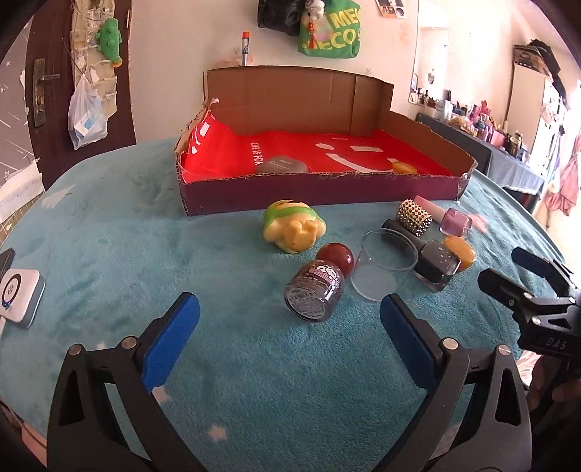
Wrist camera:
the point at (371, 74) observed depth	104 cm
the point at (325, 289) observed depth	12 cm
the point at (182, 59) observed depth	85 cm
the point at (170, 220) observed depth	19 cm
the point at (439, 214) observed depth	21 cm
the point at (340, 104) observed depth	39 cm
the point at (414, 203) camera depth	19 cm
